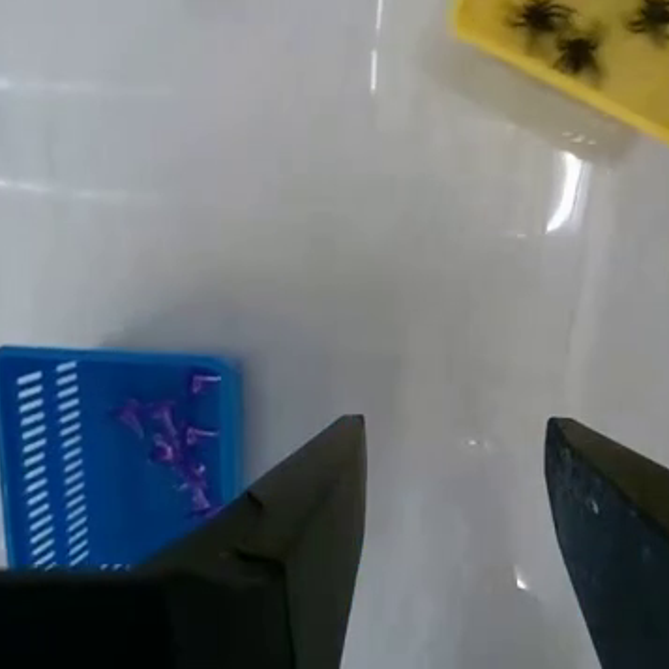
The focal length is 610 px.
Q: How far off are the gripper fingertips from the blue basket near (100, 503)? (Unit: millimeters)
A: About 307 millimeters.
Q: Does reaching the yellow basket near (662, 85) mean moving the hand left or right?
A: Confirmed: right.
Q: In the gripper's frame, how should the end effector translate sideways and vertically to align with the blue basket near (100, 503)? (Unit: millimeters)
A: It's 184 millimeters to the left and 151 millimeters down in the gripper's frame.
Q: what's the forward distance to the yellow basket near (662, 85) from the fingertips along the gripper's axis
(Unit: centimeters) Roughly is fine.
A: About 21 centimeters, forward only.
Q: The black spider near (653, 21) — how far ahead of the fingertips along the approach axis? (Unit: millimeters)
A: 221 millimeters from the fingertips.
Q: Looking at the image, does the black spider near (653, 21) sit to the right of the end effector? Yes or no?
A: Yes
